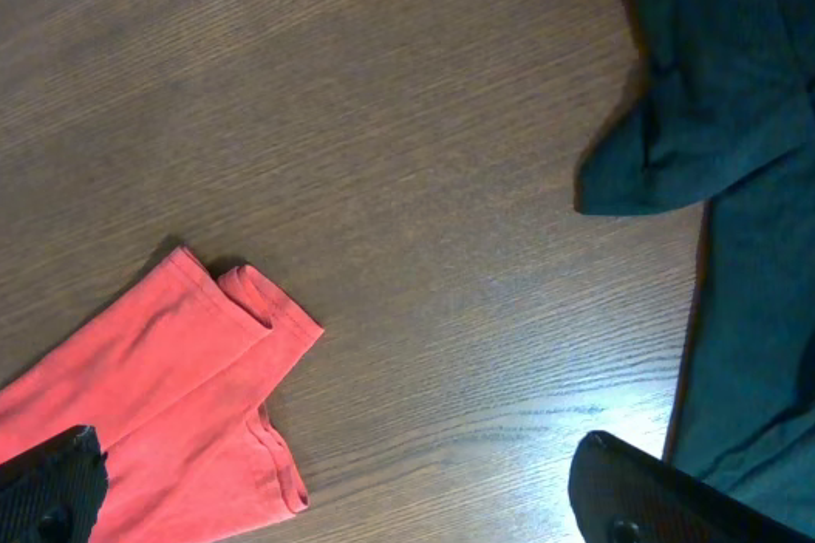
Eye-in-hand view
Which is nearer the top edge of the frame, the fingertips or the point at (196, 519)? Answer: The fingertips are closer to the top edge than the point at (196, 519).
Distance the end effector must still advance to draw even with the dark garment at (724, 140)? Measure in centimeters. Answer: Still 20.0 cm.
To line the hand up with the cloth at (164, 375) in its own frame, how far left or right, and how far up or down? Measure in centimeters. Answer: The sideways and vertical offset from the gripper's axis to the cloth at (164, 375) is 10.8 cm to the left and 11.7 cm down.
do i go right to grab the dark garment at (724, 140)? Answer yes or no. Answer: yes
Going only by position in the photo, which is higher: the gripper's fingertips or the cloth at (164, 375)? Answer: In the photo, the cloth at (164, 375) appears higher than the gripper's fingertips.
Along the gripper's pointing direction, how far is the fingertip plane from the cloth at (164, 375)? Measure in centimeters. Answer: 18.3 cm ahead.
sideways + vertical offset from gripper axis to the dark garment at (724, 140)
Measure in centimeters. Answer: Go 20.6 cm to the right and 2.4 cm up.
